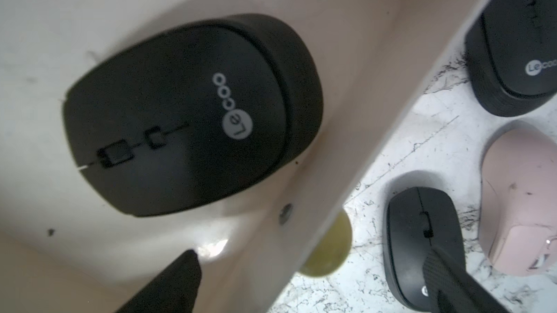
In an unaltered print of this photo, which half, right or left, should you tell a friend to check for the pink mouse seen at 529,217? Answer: Right.
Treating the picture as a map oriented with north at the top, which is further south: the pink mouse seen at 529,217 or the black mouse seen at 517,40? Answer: The pink mouse.
